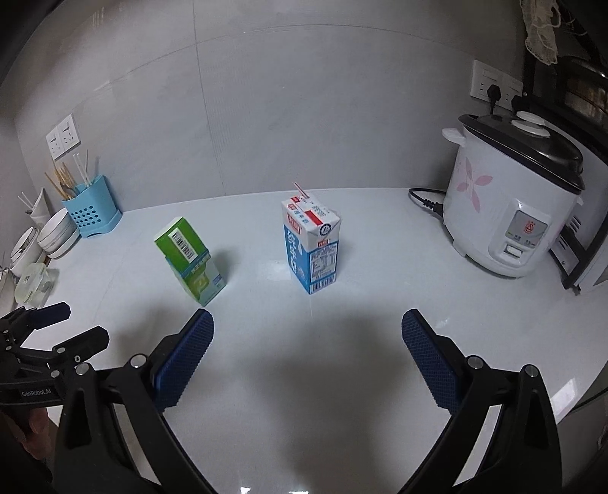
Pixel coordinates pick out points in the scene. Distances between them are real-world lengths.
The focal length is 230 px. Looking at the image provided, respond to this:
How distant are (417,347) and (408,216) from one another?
366mm

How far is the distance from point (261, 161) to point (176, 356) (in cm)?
42.2

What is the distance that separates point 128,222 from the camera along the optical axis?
451 mm

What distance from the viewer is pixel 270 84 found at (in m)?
0.33

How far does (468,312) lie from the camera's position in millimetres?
260

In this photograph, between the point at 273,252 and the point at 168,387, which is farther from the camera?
the point at 273,252

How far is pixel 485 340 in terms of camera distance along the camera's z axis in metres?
0.23

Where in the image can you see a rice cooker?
[513, 205]

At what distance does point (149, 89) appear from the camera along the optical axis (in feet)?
0.95

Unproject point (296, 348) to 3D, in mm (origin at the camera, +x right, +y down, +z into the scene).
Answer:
(-16, 114, 249)

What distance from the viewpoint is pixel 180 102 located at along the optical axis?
326 mm

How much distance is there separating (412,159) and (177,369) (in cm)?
50.4

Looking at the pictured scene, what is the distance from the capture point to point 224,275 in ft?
1.08

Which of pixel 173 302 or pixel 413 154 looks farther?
pixel 413 154

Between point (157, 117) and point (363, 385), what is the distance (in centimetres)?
55.3

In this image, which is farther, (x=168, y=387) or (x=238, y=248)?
(x=238, y=248)

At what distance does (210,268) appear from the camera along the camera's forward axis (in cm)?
27.8

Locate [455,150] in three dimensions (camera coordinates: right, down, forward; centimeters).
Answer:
(31.8, -21.2, 40.8)
